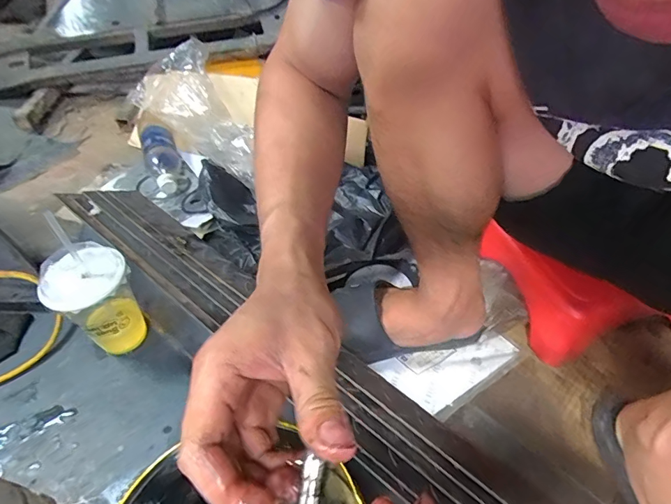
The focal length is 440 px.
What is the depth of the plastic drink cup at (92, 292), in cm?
53.9
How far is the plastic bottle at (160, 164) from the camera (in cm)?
79.4
